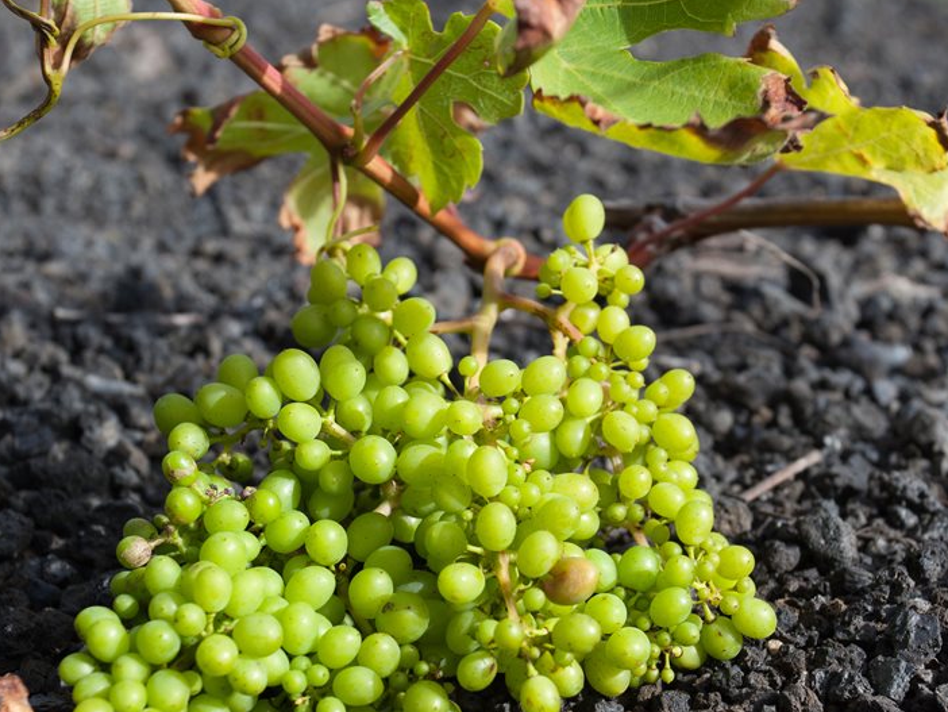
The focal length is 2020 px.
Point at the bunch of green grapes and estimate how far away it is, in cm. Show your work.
Location: (416, 527)
Opposite edges: (61, 669), (693, 435)
Size in the image = √((693 − 61)² + (669 − 435)²) = 674 px
True size ≈ 16.6 cm
Distance from the camera = focal length × true size ÷ size in the image = 2020 × 16.6 ÷ 674 = 49.8 cm
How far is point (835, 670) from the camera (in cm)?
51.7
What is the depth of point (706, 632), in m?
0.51
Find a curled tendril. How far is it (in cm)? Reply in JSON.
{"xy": [68, 58], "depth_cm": 50.8}
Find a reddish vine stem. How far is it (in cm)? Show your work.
Location: (694, 219)
Opposite edges: (631, 257), (782, 169)
Size in the image = √((782 − 631)² + (257 − 169)²) = 175 px
True size ≈ 5.2 cm
Distance from the camera = focal length × true size ÷ size in the image = 2020 × 5.2 ÷ 175 = 60.0 cm
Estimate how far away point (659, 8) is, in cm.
51.8
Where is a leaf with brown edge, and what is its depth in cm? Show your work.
Location: (284, 135)
Opposite edges: (195, 192), (388, 46)
Size in the image = √((388 − 195)² + (192 − 46)²) = 242 px
True size ≈ 7.1 cm
Distance from the camera = focal length × true size ÷ size in the image = 2020 × 7.1 ÷ 242 = 59.3 cm
